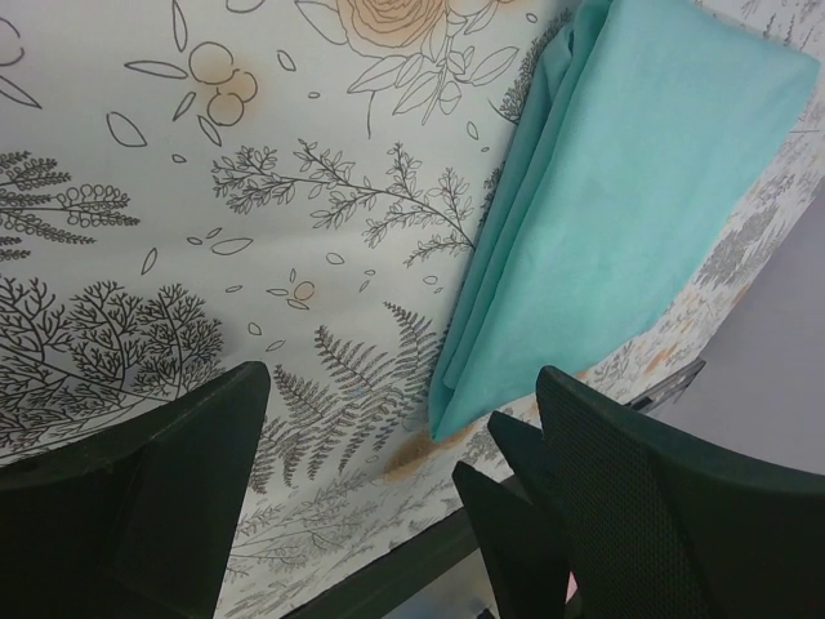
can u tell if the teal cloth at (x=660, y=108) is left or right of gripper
Going by the photo, right.
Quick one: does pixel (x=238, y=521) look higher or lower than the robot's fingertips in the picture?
Pixel (x=238, y=521) is lower in the picture.
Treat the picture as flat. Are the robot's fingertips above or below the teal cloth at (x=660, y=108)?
The robot's fingertips appear below the teal cloth at (x=660, y=108) in the picture.
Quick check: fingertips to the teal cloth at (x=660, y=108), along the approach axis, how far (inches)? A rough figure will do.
4 in or so.
